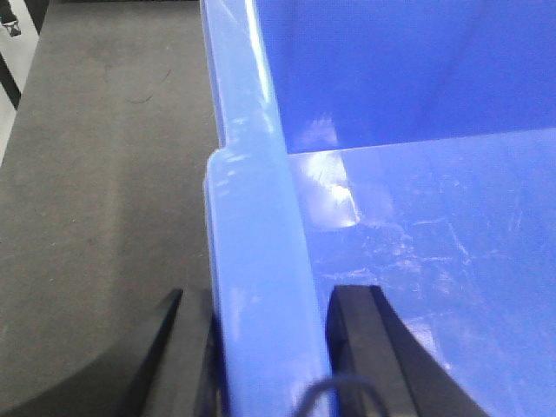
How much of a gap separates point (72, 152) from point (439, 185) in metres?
0.510

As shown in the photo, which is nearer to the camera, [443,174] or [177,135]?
[443,174]

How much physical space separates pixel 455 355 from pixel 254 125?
0.220 metres

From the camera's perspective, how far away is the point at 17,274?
0.493 meters

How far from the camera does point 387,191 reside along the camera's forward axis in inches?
12.43

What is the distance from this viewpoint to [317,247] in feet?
0.967

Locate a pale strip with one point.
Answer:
(9, 104)

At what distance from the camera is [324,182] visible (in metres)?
0.321

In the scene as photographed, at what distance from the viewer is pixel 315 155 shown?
333 mm

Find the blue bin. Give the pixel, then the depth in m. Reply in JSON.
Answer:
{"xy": [433, 218], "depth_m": 0.307}

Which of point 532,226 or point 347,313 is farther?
point 532,226

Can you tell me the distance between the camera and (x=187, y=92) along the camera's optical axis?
694 mm

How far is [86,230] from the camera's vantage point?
1.764 feet

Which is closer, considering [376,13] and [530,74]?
[376,13]

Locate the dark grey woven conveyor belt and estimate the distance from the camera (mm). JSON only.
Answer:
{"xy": [104, 173], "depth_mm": 600}

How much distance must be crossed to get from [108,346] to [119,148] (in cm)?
29.3

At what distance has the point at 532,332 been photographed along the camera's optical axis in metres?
0.272

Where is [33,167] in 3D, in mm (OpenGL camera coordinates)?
(-324, 32, -599)

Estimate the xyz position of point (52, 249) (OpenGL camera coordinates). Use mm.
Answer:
(-257, -71, -517)

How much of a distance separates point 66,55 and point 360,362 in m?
0.810
